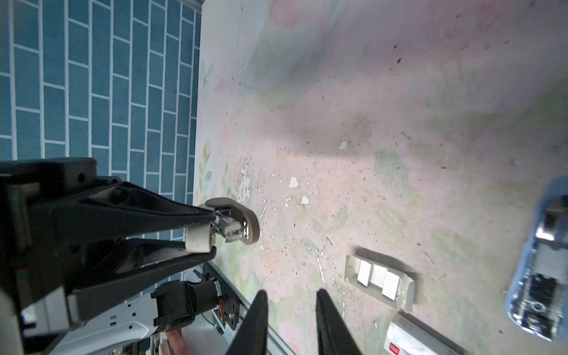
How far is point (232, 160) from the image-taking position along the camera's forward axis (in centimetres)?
47.1

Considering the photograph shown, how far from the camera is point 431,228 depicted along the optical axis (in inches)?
7.27

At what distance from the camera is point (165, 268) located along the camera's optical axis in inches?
4.99

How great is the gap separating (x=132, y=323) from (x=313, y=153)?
0.409m

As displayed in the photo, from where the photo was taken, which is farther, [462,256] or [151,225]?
[462,256]

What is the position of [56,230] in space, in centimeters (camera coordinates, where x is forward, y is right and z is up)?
(8.6, -10.1, -1.8)

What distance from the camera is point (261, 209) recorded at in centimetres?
38.1

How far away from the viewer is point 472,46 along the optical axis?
0.165m

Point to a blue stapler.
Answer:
[540,270]

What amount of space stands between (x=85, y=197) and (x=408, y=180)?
0.801 ft

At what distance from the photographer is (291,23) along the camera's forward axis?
1.060ft

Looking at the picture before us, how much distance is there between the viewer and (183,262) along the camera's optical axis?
134 mm

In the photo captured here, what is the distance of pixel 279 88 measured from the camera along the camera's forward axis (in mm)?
344

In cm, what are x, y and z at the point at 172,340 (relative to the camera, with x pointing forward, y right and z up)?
(73.1, -42.7, -53.2)

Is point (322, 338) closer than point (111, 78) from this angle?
Yes

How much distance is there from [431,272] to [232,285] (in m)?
0.413

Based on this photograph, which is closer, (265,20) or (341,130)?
(341,130)

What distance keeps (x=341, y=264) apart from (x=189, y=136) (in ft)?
2.169
